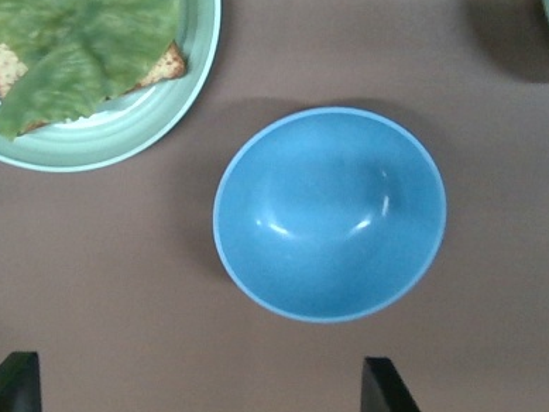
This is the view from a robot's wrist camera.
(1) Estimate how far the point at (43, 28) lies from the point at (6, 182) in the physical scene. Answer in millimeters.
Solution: roughly 116 millimeters
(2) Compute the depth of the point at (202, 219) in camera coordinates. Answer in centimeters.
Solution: roughly 37.8 centimeters
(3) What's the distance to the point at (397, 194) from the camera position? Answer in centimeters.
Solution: roughly 35.6 centimeters
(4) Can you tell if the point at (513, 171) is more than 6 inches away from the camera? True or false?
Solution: true
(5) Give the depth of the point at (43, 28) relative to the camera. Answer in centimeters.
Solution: roughly 29.7 centimeters
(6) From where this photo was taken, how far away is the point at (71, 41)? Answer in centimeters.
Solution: roughly 29.0 centimeters
